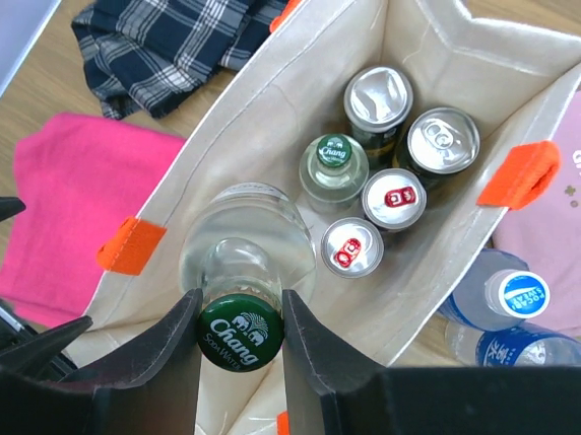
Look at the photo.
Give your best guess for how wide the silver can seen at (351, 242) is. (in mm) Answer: Just about 51 mm.
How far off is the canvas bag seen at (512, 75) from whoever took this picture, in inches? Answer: Looks like 9.3 in.
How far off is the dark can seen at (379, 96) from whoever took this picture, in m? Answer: I'd say 0.322 m.
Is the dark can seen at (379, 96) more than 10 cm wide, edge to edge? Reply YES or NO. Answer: NO
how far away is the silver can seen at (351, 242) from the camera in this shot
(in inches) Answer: I'd say 13.3 in.
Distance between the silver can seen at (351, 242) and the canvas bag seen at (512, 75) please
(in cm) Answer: 16.0 cm
